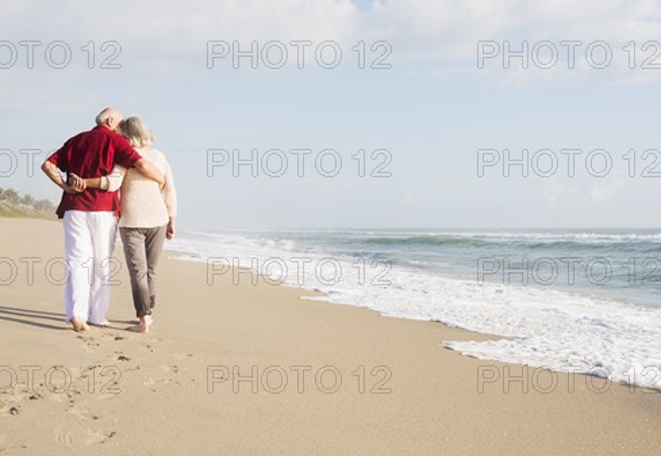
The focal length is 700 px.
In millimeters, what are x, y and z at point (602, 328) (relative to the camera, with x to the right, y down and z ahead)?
(3037, 1118, 7791)

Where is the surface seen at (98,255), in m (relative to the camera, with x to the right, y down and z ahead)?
(-1.85, 0.22, 5.59)

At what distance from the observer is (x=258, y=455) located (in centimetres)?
335

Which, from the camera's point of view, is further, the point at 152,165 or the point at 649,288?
the point at 649,288

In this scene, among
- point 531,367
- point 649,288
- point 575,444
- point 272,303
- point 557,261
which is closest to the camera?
point 575,444

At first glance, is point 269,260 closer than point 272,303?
No

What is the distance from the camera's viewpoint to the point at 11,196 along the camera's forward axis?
38.5 meters

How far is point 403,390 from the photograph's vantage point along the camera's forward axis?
464 centimetres

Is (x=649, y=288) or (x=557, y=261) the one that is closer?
(x=649, y=288)

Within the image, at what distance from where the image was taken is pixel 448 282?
12.8 m

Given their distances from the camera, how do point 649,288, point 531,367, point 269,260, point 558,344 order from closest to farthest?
1. point 531,367
2. point 558,344
3. point 649,288
4. point 269,260

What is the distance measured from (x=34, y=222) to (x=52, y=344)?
71.0 ft

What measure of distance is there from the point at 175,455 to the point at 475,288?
29.1 ft

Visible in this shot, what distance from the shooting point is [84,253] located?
18.0 ft

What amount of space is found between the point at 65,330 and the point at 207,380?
1644mm

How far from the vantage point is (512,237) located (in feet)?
138

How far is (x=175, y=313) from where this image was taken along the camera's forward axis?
6963 millimetres

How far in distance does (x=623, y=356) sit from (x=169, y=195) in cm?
419

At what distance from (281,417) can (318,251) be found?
2093 centimetres

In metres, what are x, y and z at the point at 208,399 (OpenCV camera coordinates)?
(-0.70, 0.99, 4.07)

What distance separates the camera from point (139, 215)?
5.78 m

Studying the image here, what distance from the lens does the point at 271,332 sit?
6.35 metres

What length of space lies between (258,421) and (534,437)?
1523mm
